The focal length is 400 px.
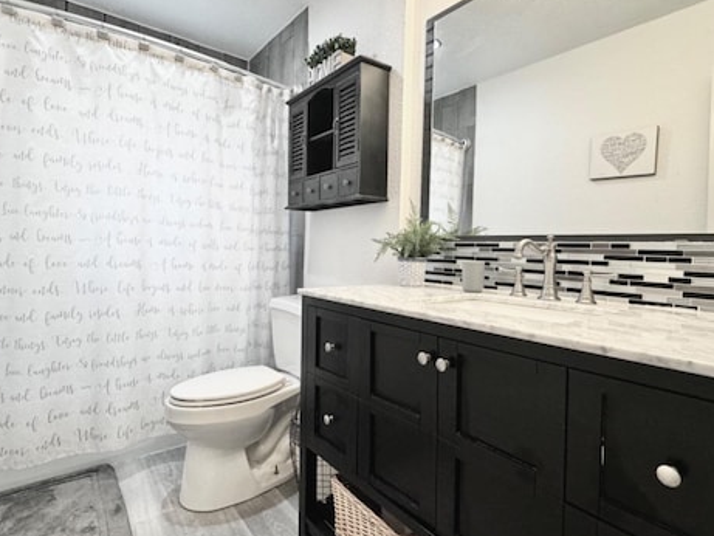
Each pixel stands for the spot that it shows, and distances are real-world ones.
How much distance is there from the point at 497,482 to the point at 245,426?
3.77 ft

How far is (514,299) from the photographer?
1199 millimetres

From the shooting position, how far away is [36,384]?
1.73 m

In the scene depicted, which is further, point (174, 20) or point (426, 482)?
point (174, 20)

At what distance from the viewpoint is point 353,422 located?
1125mm

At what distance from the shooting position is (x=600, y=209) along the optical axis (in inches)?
43.2

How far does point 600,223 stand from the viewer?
1.10 m

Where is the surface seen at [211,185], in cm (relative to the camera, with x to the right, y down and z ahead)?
(-75, -43, 212)

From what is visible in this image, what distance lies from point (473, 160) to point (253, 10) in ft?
5.72

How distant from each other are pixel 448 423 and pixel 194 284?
1.63m

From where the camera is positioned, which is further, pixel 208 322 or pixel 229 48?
pixel 229 48

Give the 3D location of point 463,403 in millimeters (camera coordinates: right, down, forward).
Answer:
(222, 278, 818)

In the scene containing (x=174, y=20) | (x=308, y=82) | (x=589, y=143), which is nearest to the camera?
(x=589, y=143)

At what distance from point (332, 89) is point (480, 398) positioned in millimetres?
1521

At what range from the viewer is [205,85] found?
2.08 meters

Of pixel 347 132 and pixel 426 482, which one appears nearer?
pixel 426 482

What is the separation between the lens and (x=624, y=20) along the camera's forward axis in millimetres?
1056

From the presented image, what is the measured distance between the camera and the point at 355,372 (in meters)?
1.11

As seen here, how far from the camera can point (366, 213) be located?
6.12ft

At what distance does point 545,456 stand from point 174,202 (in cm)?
194

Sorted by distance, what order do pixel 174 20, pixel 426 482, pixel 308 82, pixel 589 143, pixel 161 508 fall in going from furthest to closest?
pixel 174 20 > pixel 308 82 > pixel 161 508 > pixel 589 143 > pixel 426 482

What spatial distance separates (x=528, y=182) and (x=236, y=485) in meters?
1.63

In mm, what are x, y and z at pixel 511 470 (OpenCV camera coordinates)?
(285, 368, 726)
